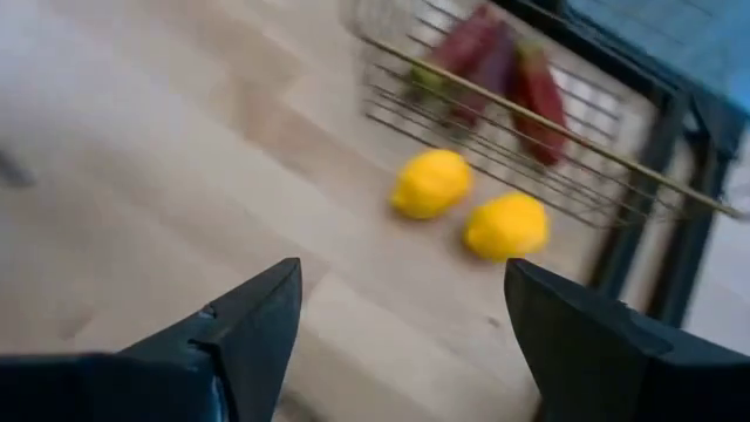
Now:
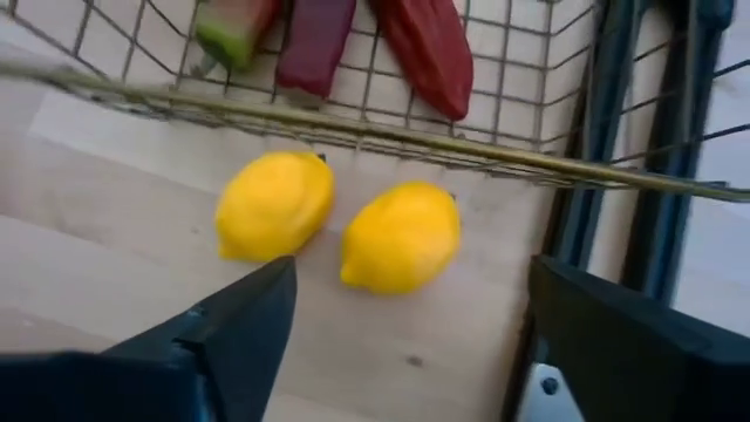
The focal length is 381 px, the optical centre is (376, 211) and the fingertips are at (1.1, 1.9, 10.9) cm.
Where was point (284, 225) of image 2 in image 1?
[442, 192]
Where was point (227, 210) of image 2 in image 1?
[413, 171]
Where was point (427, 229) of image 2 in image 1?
[531, 221]
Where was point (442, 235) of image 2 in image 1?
[539, 228]
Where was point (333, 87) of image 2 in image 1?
[475, 126]
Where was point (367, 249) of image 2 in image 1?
[491, 221]
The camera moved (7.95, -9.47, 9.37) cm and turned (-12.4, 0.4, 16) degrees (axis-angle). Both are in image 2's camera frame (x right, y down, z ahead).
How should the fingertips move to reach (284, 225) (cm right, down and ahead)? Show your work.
Match in image 1: (442, 192)
Lens distortion: small
Corrected for the turn = (442, 192) rotated by (12.4, -0.4, -16) degrees = (422, 90)
Disparity in x = 422 - 284 = 138 px
Pixels from centre = 422 - 376 = 46 px
Depth = (focal length * move right - pixels from centre * move ahead) / disparity = (381 * 7.95 - 46 * 9.37) / 138 = (3028.95 - 431.02) / 138 = 2597.93 / 138 = 18.8 cm
Right of the camera = (x - centre x) * depth / focal length = (284 - 376) * 18.8 / 381 = -4.5 cm
Down from the camera = (y - centre y) * depth / focal length = (225 - 211) * 18.8 / 381 = 0.7 cm
Offset = (right, down, depth) - fingertips = (-4.5, 0.7, 18.8) - (1.1, 1.9, 10.9) = (-5.6, -1.2, 7.9) cm
Would the fingertips close on that exact spot? no
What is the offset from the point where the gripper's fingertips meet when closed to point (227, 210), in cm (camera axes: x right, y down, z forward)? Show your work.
Match in image 1: (413, 171)
Lens distortion: small
Corrected for the turn = (413, 171) rotated by (12.4, -0.4, -16) degrees = (387, 77)
Disparity in x = 387 - 227 = 160 px
Pixels from centre = 387 - 376 = 11 px
Depth = (focal length * move right - pixels from centre * move ahead) / disparity = (381 * 7.95 - 11 * 9.37) / 160 = (3028.95 - 103.07) / 160 = 2925.88 / 160 = 18.3 cm
Right of the camera = (x - centre x) * depth / focal length = (227 - 376) * 18.3 / 381 = -7.2 cm
Down from the camera = (y - centre y) * depth / focal length = (210 - 211) * 18.3 / 381 = 0.0 cm
Offset = (right, down, depth) - fingertips = (-7.2, 0.0, 18.3) - (1.1, 1.9, 10.9) = (-8.3, -1.9, 7.4) cm
Would the fingertips close on that exact spot? no
